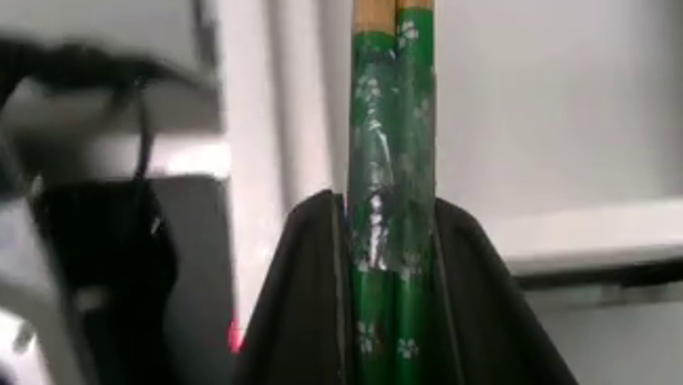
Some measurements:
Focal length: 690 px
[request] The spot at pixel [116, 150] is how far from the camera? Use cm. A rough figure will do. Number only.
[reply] 56
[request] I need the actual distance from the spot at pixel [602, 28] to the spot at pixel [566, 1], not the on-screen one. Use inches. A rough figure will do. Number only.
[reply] 1
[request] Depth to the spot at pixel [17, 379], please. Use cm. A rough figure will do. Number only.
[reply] 32
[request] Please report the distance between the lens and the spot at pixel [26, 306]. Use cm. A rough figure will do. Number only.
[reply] 33
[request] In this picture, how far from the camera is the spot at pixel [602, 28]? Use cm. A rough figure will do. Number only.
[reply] 43
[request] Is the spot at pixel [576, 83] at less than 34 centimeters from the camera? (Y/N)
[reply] N.
